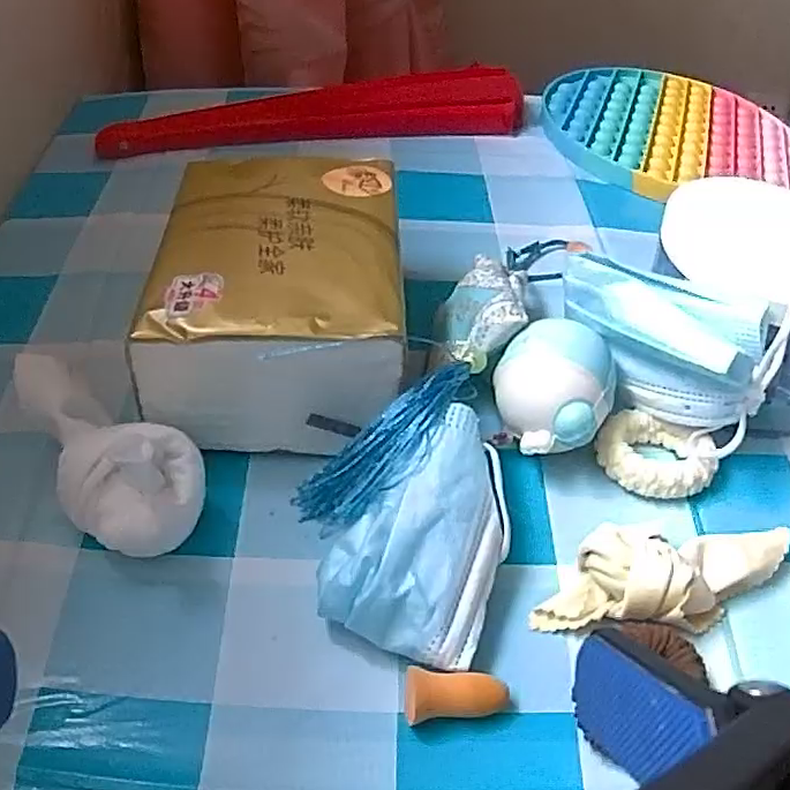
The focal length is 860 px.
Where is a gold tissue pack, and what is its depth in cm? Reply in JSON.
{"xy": [264, 336], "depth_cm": 28.8}
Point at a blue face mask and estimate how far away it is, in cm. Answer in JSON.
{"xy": [406, 574], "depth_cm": 25.5}
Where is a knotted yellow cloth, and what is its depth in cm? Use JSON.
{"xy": [630, 574], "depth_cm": 25.5}
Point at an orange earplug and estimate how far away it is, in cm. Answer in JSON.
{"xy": [431, 694], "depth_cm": 23.9}
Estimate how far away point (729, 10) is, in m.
1.09
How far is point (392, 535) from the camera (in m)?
0.26
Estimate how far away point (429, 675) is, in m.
0.24
